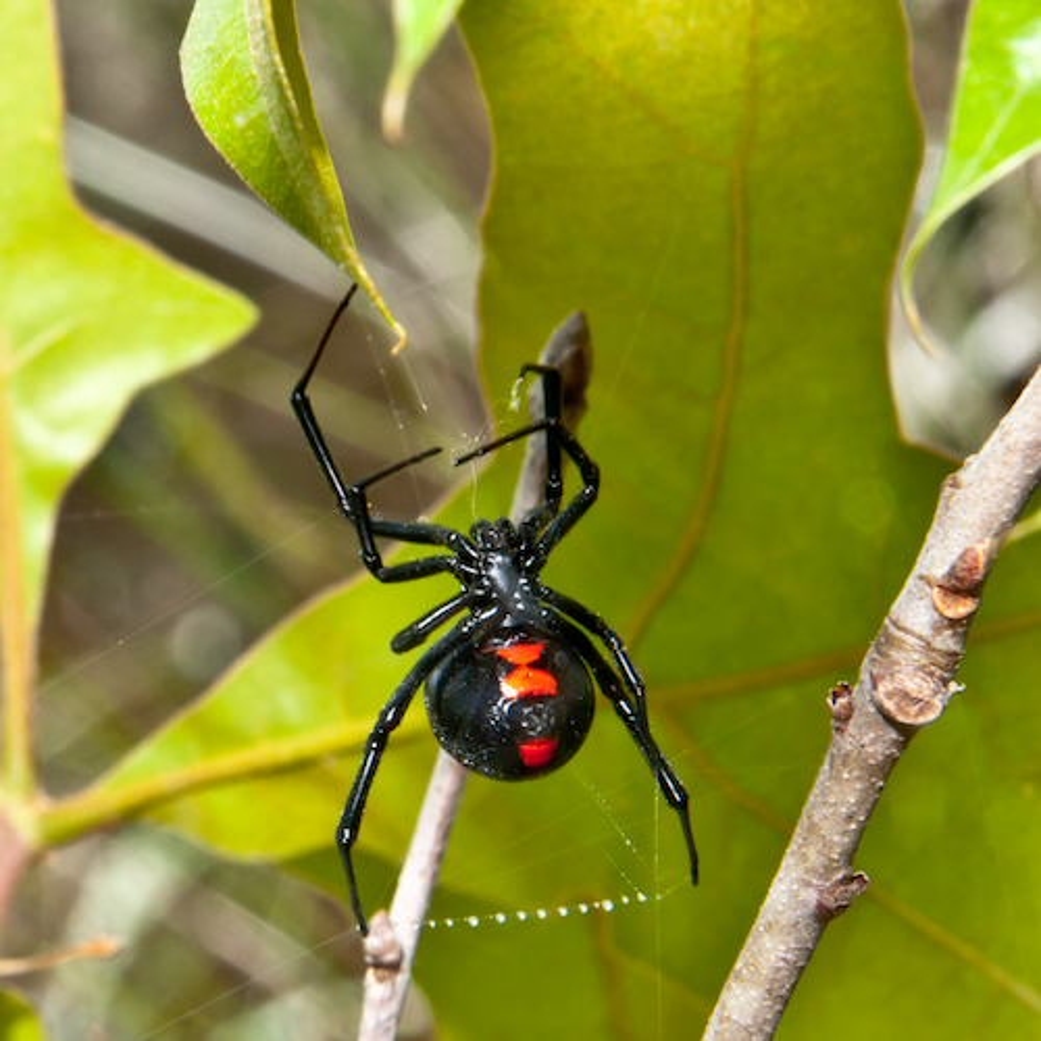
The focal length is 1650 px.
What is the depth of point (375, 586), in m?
0.074
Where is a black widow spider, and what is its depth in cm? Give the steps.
Pixel: (504, 629)
Endpoints: (354, 286), (692, 879)
Size in pixels = √((692 - 354)² + (879 - 286)²) = 683 px
Real size ≈ 2.8 cm
Distance from the camera = focal length × real size / size in pixels = 1650 × 2.8 / 683 = 6.8 cm
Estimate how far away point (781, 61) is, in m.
0.057
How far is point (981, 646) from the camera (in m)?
0.065
